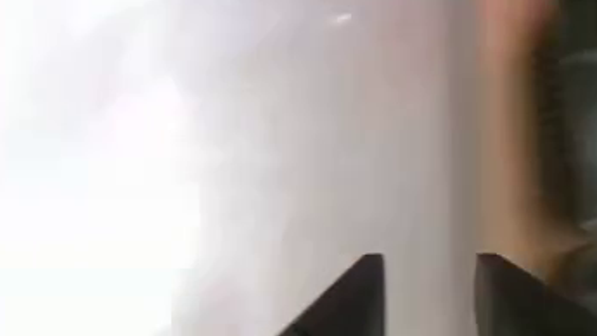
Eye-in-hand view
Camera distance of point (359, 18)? 30.0 cm
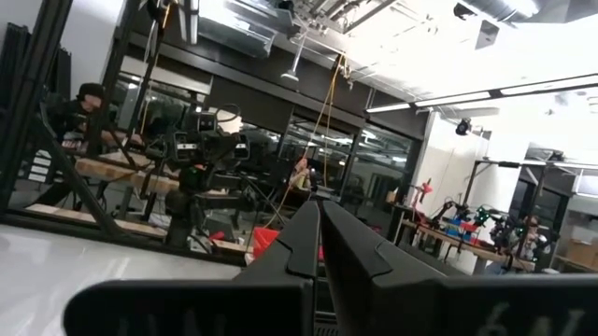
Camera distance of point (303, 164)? 455.0 cm
